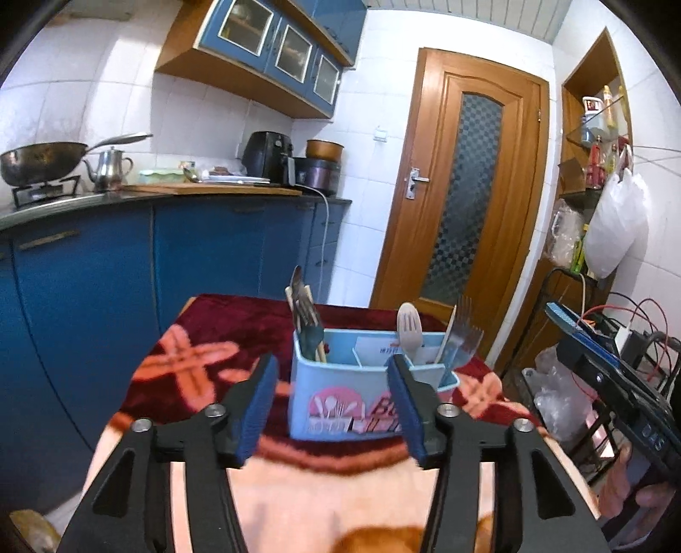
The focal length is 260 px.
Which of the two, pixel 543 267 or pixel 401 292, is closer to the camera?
pixel 543 267

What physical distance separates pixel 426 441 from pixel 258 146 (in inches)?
51.44

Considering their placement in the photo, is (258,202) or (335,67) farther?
(335,67)

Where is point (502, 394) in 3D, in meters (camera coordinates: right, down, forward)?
(0.295, 0.181, 0.368)

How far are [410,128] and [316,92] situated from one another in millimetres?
576

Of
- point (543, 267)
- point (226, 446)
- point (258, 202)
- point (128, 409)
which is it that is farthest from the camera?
point (543, 267)

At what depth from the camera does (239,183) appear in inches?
35.49

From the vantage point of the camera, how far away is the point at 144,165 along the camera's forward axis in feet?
2.579

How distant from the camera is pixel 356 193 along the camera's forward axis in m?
1.558

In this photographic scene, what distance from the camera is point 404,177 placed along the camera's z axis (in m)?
1.348

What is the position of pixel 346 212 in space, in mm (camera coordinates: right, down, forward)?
(73, -503, 1618)

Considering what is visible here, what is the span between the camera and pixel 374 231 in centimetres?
158.4

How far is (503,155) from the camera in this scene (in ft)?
3.626

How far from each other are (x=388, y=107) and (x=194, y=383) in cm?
168.5

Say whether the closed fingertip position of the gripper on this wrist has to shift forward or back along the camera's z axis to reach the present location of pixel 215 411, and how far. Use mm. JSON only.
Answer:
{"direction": "back", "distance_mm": 58}

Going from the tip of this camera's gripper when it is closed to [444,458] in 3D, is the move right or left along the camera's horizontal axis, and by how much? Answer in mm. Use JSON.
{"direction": "right", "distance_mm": 31}

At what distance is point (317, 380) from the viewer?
8.62 inches

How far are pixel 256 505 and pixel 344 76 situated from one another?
1996mm

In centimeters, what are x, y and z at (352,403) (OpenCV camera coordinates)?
(1.7, 10.6, 23.3)

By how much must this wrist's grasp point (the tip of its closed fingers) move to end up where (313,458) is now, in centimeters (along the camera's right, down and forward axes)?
(-2.2, 13.3, 9.5)

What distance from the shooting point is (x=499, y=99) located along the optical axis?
0.984m

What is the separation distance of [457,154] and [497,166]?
0.242m

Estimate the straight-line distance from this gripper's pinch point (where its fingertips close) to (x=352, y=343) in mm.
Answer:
154

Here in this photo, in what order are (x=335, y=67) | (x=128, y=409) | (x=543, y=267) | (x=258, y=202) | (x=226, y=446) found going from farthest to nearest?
(x=335, y=67)
(x=543, y=267)
(x=258, y=202)
(x=128, y=409)
(x=226, y=446)

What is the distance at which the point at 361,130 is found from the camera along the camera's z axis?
1415 mm

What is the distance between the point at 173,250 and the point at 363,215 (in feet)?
3.968
